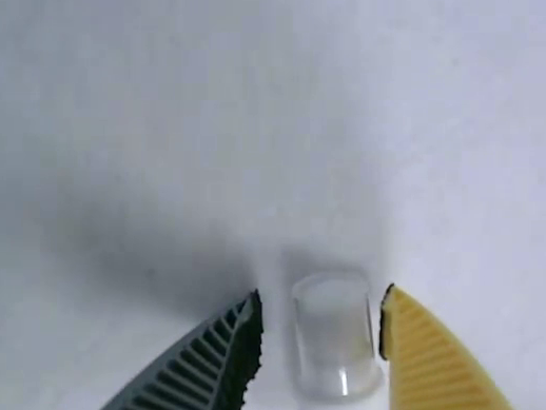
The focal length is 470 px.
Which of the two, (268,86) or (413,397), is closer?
(413,397)

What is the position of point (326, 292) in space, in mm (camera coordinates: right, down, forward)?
(16, 26, 137)

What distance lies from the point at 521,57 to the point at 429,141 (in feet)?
0.132

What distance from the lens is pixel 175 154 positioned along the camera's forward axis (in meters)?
0.125

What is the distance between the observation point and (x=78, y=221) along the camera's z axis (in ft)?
0.401

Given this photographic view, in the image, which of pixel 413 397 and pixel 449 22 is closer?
pixel 413 397

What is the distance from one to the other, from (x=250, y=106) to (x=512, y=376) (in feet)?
0.432

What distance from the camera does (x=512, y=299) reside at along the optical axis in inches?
6.30

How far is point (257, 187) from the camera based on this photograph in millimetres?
131

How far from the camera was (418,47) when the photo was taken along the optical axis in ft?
0.451

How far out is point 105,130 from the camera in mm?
120

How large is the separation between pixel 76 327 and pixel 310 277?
0.214 feet

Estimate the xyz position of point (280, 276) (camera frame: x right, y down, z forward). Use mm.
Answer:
(2, 21, 140)

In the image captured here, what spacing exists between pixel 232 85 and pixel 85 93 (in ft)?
0.117

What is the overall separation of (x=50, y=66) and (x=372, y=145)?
0.086m

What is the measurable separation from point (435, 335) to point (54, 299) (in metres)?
0.095

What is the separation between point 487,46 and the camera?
0.469 feet

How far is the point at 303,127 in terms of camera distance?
132mm

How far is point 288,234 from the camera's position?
137 mm

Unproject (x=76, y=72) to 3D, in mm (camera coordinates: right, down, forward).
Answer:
(-47, -32, 117)
